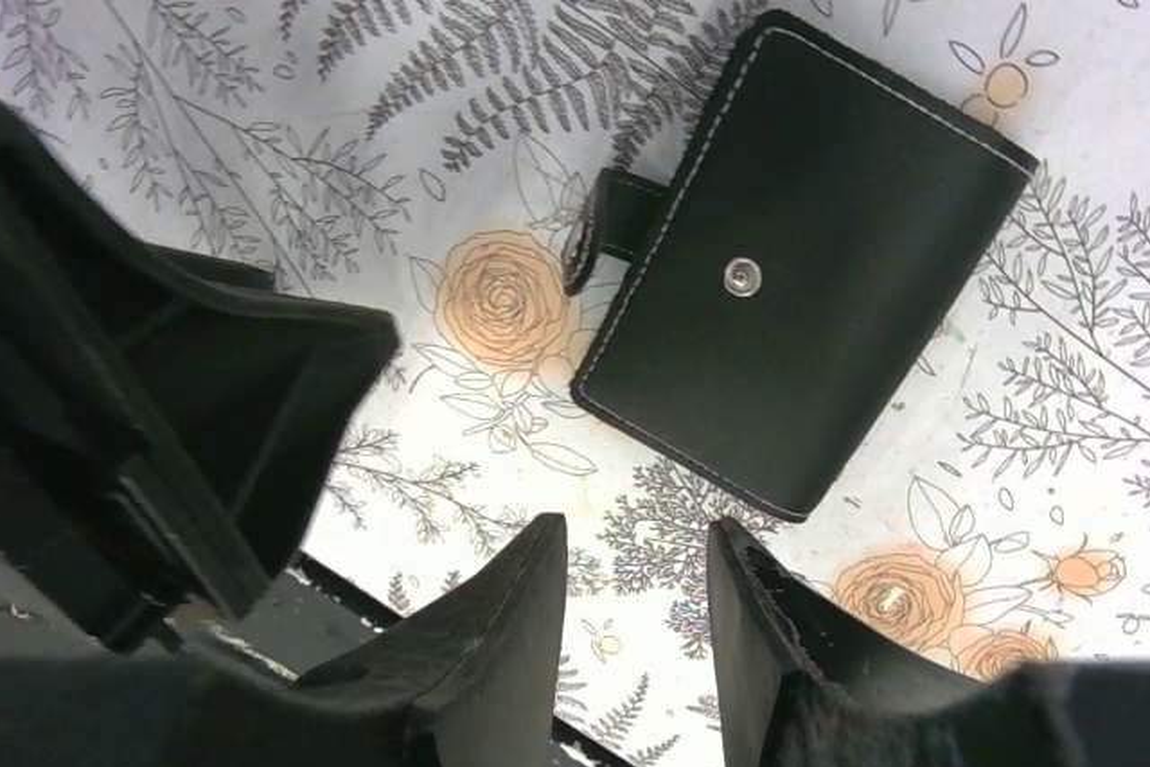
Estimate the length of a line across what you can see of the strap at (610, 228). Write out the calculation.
Real size: about 3.4 cm
Edge pixels: (577, 293), (638, 176)
Apparent size = sqrt((638 - 577)^2 + (293 - 176)^2) = 132 px
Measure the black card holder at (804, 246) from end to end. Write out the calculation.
Real size: about 10.4 cm
Edge pixels: (649, 445), (882, 69)
Apparent size = sqrt((882 - 649)^2 + (445 - 69)^2) = 442 px
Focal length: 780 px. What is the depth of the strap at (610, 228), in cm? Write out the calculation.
Depth = focal length * real size / apparent size = 780 * 3.4 / 132 = 20.1 cm
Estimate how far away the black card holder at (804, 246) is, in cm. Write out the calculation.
Depth = focal length * real size / apparent size = 780 * 10.4 / 442 = 18.4 cm
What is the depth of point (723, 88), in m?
0.171
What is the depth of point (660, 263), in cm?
18.8
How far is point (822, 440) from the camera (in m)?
0.199
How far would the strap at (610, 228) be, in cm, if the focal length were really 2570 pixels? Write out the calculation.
Depth = focal length * real size / apparent size = 2570 * 3.4 / 132 = 66.2 cm
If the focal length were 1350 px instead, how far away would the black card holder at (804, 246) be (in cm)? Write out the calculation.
Depth = focal length * real size / apparent size = 1350 * 10.4 / 442 = 31.8 cm
